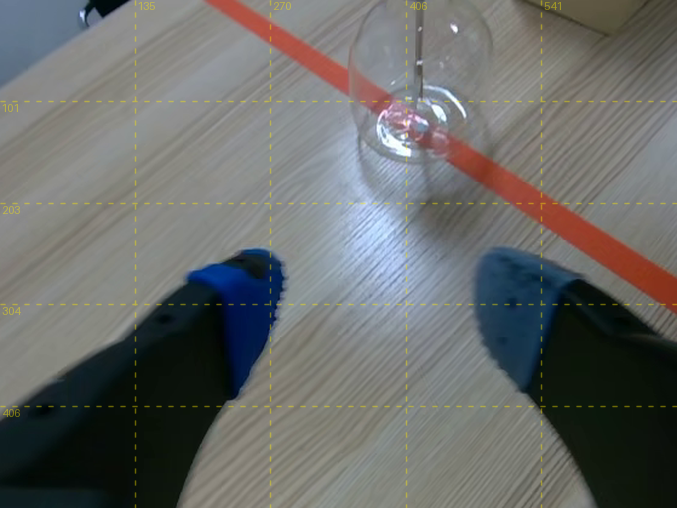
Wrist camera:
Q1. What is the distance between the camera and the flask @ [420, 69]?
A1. 267 mm

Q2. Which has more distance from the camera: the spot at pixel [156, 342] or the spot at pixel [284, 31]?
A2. The spot at pixel [284, 31]

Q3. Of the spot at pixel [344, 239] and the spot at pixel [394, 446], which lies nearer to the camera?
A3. The spot at pixel [394, 446]

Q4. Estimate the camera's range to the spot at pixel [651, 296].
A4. 262 mm

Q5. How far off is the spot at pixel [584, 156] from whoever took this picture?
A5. 306 mm

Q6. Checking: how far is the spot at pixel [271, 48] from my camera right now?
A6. 393 mm

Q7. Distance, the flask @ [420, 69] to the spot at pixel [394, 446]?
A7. 208 mm

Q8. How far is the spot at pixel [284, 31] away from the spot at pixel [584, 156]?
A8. 257 mm

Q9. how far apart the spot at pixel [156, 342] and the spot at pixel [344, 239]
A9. 229 mm

